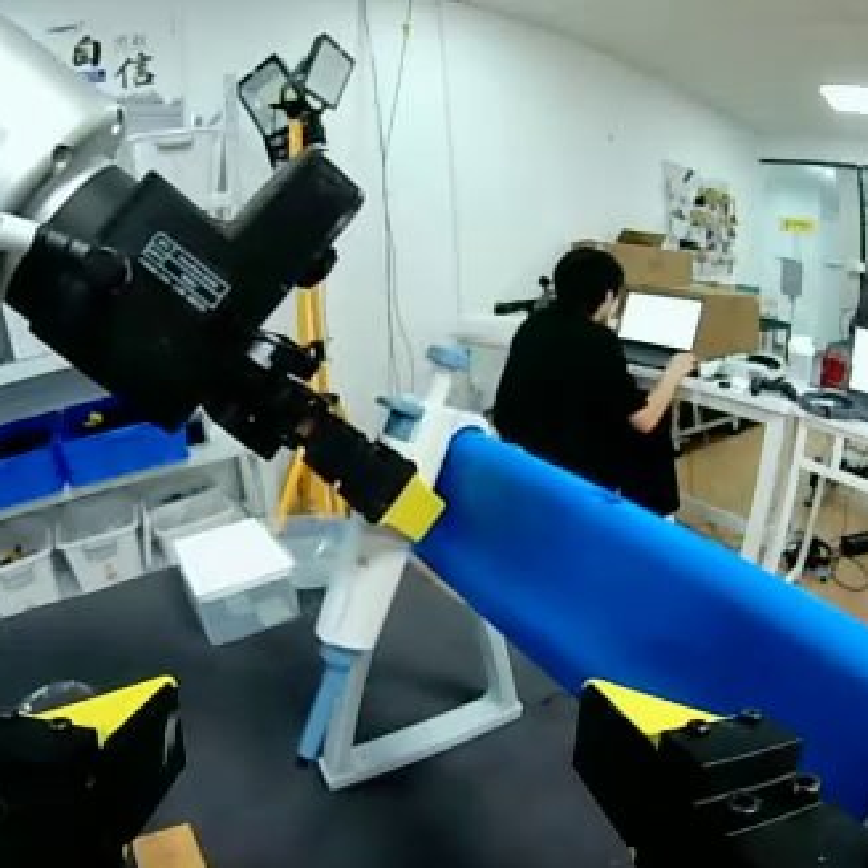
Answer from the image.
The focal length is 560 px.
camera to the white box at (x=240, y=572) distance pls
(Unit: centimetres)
53.7 centimetres
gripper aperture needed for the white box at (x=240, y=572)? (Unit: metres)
0.108 metres
